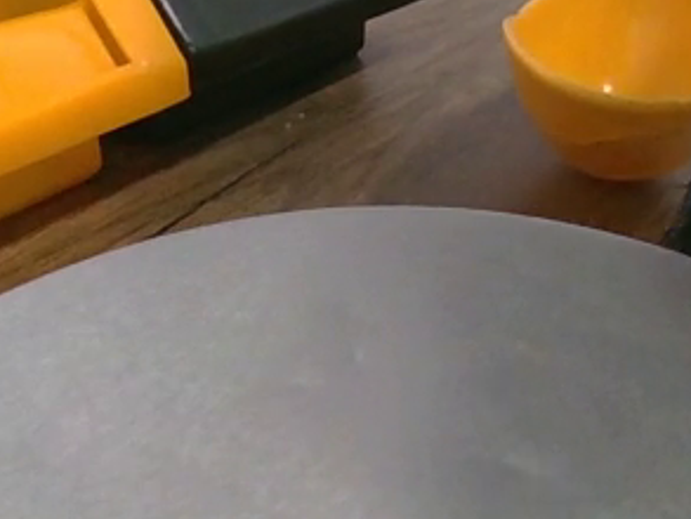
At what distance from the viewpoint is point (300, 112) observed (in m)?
0.280

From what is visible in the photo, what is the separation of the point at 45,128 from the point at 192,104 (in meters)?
0.059

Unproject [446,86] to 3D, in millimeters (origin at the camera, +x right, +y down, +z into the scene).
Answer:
(32, -54, 299)

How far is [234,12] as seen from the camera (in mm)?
234

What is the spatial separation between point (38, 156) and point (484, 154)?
11.4 centimetres

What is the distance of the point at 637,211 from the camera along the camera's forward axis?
0.229 m

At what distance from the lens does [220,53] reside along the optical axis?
0.746 ft

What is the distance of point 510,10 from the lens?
1.214 feet

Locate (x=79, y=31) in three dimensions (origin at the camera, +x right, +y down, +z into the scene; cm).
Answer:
(-5.7, -4.8, 21.1)

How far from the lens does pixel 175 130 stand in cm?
25.7

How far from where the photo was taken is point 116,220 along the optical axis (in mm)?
221

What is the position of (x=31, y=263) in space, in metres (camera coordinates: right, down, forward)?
(-0.067, 0.001, 0.204)

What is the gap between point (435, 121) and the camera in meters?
0.274

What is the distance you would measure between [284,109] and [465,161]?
0.060 metres

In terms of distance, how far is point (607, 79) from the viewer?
254 mm

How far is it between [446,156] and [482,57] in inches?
3.24
